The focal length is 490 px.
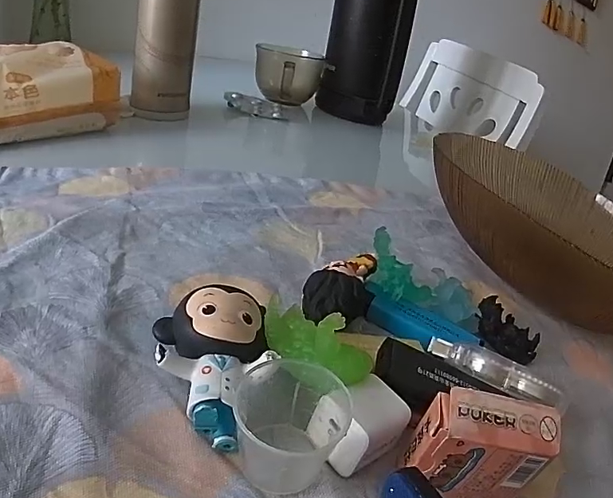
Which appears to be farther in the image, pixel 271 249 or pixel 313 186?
pixel 313 186

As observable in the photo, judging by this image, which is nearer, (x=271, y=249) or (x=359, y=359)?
(x=359, y=359)

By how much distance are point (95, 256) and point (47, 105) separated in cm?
22.5

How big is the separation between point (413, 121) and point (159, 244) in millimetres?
689

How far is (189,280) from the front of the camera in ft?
0.854

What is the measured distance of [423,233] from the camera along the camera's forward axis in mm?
399

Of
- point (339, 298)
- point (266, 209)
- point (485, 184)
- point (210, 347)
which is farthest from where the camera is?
point (485, 184)

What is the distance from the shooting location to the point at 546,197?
18.77 inches

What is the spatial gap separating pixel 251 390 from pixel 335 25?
2.087ft

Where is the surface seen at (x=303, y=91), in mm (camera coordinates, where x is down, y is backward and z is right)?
(-231, -700, 5)

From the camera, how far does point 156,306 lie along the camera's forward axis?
23.3 cm

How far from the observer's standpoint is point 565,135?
1461 mm

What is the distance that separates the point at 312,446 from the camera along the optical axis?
179 millimetres

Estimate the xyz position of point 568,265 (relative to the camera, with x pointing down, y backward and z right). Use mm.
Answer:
(3, -275, 165)

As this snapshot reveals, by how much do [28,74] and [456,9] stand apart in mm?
1117

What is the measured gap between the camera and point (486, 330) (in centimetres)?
28.1

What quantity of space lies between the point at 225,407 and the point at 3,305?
0.411ft

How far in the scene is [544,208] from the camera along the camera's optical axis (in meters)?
0.474

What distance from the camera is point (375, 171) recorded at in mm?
517

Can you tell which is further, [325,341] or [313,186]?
[313,186]

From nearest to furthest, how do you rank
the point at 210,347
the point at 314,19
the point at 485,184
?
the point at 210,347, the point at 485,184, the point at 314,19

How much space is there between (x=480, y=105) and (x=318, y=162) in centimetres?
57.3

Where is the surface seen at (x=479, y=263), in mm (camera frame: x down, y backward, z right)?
(7, -380, 141)
